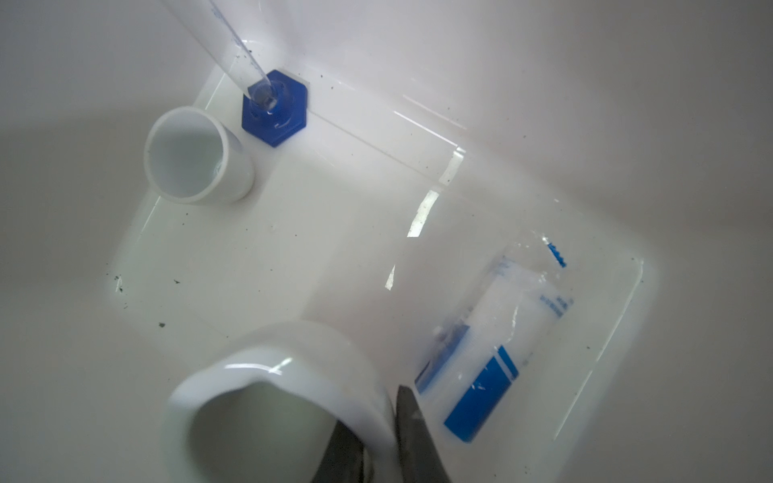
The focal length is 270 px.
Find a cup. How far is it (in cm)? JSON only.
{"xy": [199, 170], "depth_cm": 15.3}
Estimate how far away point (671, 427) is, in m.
0.105
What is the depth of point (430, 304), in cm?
15.0
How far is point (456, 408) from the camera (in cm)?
11.8
